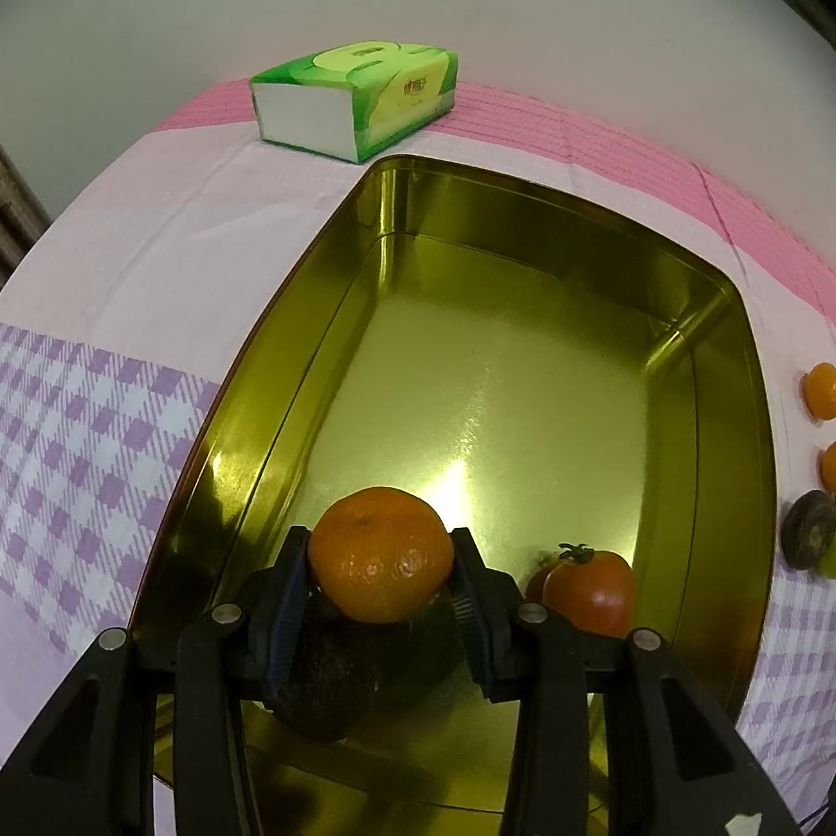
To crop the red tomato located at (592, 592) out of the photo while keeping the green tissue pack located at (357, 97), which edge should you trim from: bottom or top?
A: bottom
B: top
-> A: bottom
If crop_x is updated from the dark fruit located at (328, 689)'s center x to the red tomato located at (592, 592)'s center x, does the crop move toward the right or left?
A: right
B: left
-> A: right
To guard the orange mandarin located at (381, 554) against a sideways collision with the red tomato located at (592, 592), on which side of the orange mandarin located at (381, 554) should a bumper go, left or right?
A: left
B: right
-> B: right
